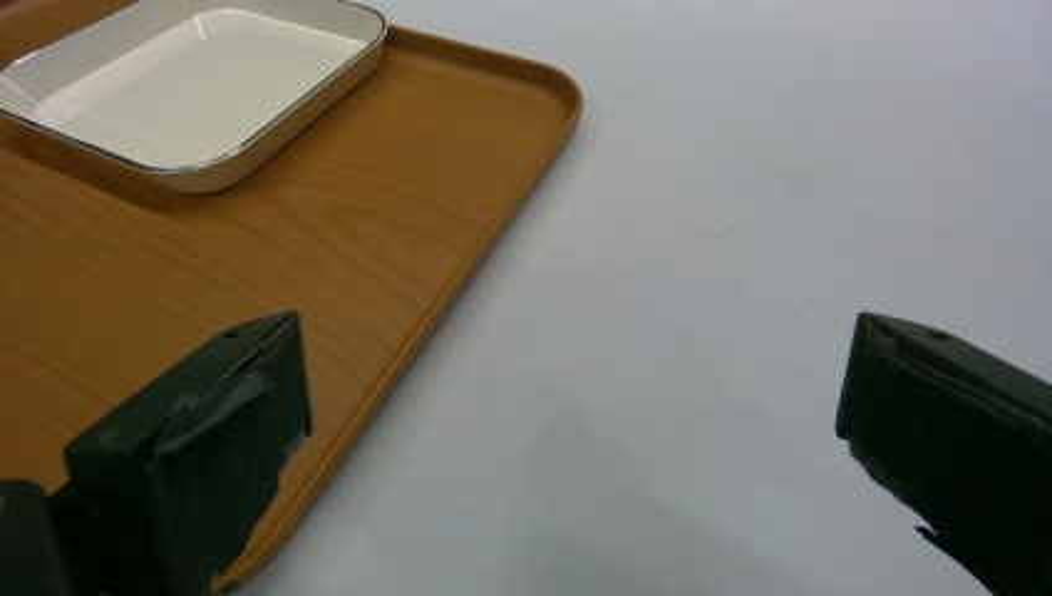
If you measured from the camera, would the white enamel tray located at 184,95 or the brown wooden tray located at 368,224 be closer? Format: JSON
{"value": "brown wooden tray"}

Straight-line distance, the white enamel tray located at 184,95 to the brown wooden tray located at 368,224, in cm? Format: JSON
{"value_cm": 14.7}

